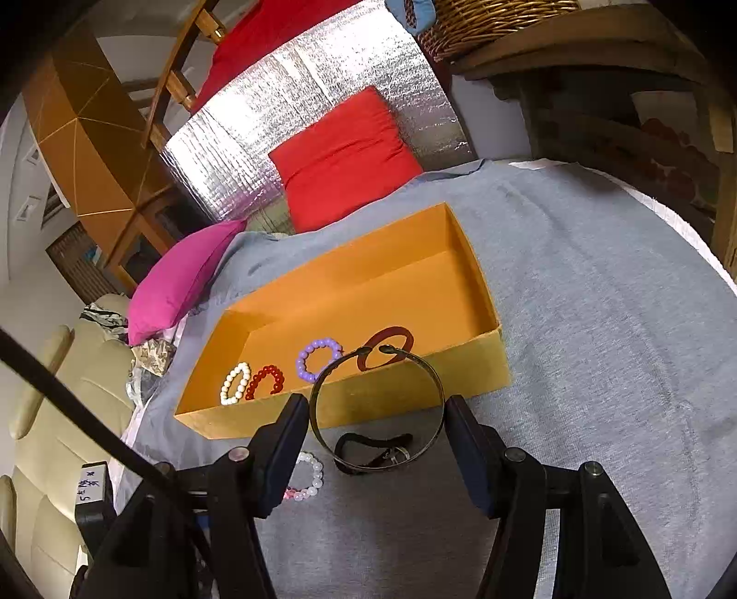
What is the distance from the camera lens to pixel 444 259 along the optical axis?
0.316 metres

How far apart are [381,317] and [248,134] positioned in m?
0.900

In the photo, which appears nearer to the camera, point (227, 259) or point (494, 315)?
point (494, 315)

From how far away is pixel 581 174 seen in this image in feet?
0.992

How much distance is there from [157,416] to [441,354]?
60.2cm

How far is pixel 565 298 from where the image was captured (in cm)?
19.9

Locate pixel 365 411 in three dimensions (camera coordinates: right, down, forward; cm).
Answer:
(-0.5, 6.6, 20.9)

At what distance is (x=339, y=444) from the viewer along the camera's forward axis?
0.700ft

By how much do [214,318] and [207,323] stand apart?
3.5 centimetres

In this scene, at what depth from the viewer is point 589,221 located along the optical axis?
237mm

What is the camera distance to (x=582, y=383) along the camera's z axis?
15.2 centimetres

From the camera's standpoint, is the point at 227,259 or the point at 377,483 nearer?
the point at 377,483

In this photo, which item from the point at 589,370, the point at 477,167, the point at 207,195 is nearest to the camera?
the point at 589,370

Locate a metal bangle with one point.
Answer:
(322, 418)

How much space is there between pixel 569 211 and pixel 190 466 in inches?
23.40

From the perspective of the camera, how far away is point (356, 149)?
2.225ft

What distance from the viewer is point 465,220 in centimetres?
35.1

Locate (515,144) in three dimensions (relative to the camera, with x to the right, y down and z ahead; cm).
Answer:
(49.4, -62.3, 74.2)
